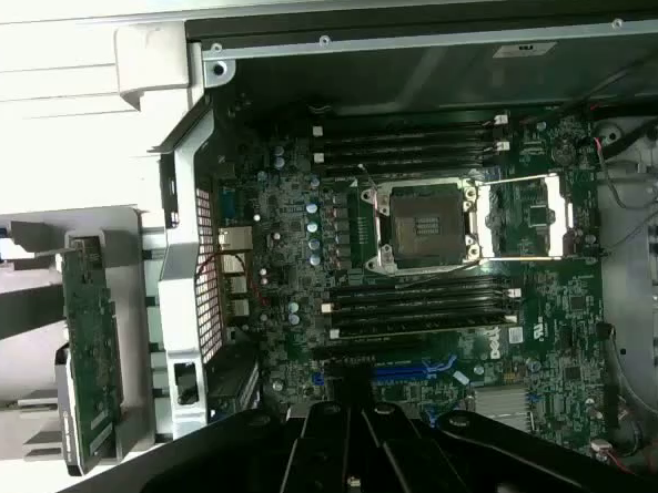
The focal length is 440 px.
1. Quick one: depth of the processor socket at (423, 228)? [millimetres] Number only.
351
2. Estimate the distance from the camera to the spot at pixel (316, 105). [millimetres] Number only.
324
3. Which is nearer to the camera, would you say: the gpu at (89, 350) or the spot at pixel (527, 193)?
gpu at (89, 350)
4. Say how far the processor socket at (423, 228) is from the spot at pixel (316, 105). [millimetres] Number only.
127
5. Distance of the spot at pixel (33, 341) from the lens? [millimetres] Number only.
358
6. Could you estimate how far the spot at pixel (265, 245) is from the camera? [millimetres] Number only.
349
